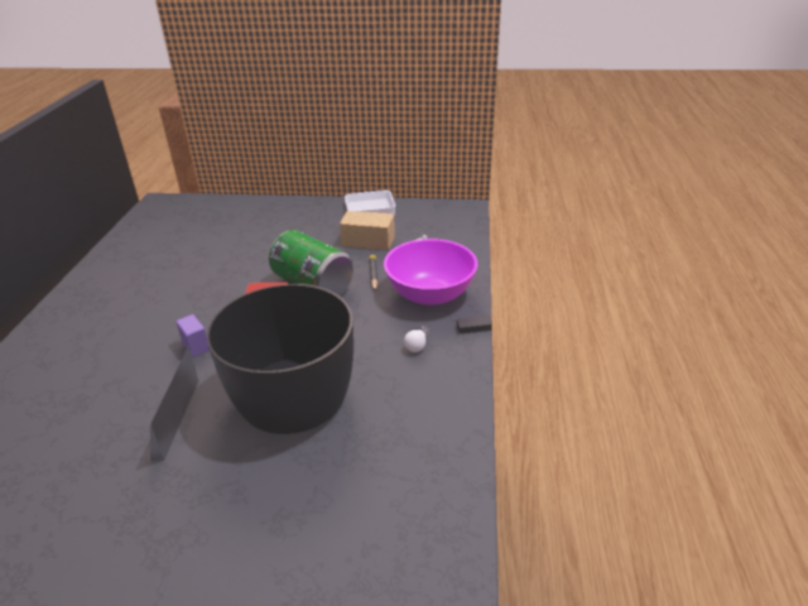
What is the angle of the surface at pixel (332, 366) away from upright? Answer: 2°.
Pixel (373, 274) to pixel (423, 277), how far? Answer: 7.6 centimeters.
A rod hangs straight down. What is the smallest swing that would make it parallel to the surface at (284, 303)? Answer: 3°.
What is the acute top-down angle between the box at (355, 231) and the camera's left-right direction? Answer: 12°.
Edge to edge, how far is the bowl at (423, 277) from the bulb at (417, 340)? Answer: 4.6 centimeters.
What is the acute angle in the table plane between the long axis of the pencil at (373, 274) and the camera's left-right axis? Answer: 85°.
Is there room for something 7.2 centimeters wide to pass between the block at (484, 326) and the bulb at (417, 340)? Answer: Nope.
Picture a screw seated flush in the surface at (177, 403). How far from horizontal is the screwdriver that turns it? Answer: 0°.
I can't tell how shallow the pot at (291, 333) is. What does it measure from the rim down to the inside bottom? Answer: 10.3 centimeters.
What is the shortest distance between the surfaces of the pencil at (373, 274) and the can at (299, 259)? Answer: 3.1 centimeters.
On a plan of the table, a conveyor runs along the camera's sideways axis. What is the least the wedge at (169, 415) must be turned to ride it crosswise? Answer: 3°.
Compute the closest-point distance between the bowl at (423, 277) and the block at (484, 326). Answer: 3.3 centimeters.
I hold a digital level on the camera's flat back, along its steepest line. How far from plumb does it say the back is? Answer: 36°.
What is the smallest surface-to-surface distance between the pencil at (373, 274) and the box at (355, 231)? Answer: 3.1 centimeters.
